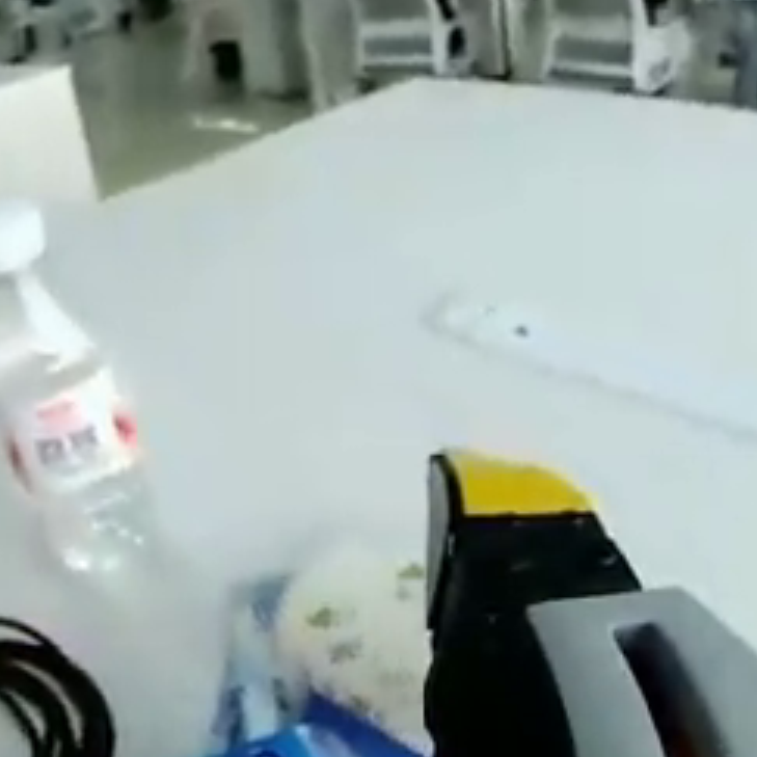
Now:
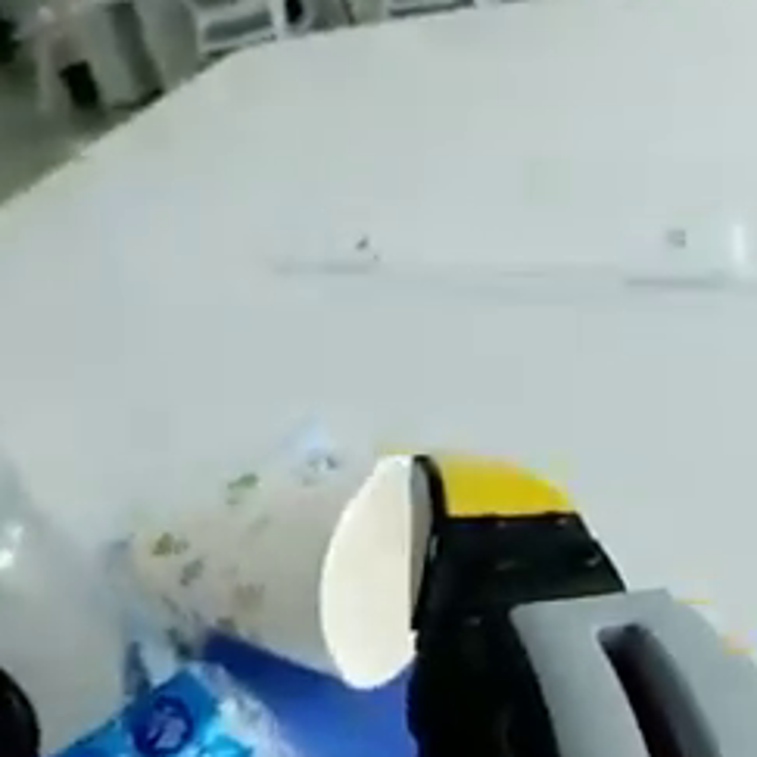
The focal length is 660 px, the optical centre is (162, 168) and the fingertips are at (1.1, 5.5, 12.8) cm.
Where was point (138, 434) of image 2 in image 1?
[273, 470]
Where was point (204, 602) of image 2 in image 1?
[343, 679]
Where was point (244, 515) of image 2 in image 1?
[411, 612]
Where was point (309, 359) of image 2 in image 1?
[449, 433]
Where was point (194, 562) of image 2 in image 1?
[352, 642]
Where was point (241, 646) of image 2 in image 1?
[362, 724]
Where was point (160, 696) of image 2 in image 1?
[261, 748]
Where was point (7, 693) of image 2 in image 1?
[90, 702]
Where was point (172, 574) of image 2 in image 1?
[324, 648]
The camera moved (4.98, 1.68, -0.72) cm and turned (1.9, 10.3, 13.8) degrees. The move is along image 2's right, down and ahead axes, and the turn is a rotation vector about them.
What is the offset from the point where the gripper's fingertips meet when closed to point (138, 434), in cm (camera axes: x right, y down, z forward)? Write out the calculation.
Same point in image 1: (273, 470)
Lens distortion: too large to triangulate
Depth: about 32.5 cm
Right of the camera: about -1.3 cm
Down from the camera: about 13.9 cm
From the fingertips = (right, down, depth) - fingertips = (-1.3, 13.9, 32.5) - (1.1, 5.5, 12.8) = (-2.4, 8.4, 19.7) cm
If I closed now, would that point be between the fingertips? no
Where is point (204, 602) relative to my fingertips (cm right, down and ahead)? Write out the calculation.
Same point in image 1: (343, 679)
Lens distortion: too large to triangulate
Depth: about 15.2 cm
Right of the camera: about 1.1 cm
Down from the camera: about 11.9 cm
From the fingertips = (right, down, depth) - fingertips = (1.1, 11.9, 15.2) - (1.1, 5.5, 12.8) = (0.0, 6.4, 2.4) cm
If I closed now, would that point be between the fingertips? no
